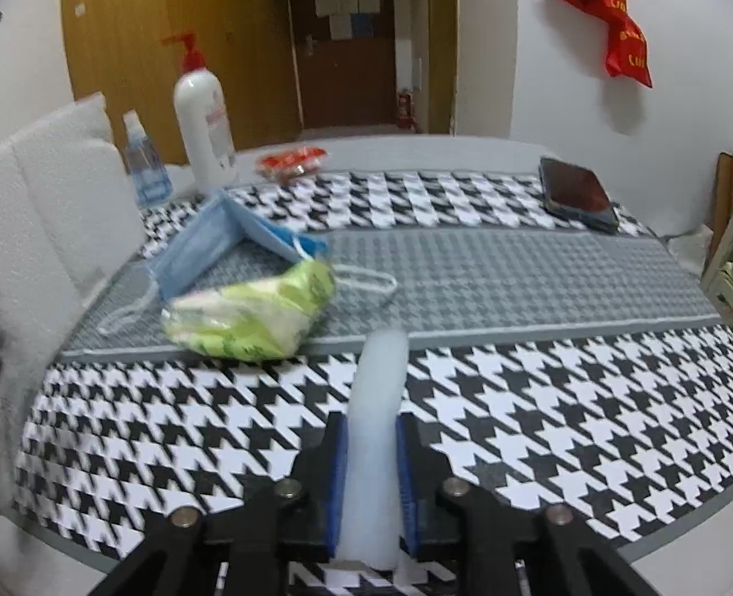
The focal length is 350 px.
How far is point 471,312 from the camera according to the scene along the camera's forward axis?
18.9 cm

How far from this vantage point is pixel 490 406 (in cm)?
14.3

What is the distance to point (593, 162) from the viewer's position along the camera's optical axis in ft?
3.749

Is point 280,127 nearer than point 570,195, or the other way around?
point 570,195

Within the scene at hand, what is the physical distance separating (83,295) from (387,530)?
0.900ft

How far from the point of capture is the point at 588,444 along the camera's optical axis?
0.399 feet

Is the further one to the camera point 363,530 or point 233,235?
point 233,235

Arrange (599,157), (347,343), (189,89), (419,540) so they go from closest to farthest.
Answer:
(419,540), (347,343), (189,89), (599,157)

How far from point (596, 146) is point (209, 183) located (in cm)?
144.8

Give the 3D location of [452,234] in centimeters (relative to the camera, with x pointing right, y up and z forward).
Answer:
(6.5, 4.8, 25.2)

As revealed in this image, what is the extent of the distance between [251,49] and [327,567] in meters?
2.566

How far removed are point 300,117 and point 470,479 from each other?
392.4 cm

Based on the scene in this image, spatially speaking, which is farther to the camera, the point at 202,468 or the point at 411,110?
the point at 411,110

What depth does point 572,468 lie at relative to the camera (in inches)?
4.51

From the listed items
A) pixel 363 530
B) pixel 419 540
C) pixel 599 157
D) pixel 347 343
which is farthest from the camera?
pixel 599 157

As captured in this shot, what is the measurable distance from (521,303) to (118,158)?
0.341 m

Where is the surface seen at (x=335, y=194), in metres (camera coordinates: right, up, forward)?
(-0.030, 0.100, 0.318)

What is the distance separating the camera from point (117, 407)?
150mm

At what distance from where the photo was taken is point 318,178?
0.350 meters

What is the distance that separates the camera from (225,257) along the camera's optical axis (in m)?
0.250

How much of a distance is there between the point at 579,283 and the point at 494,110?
1334 millimetres

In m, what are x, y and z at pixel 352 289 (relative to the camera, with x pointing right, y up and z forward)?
(-0.009, 0.005, 0.210)

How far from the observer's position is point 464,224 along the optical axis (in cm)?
26.4
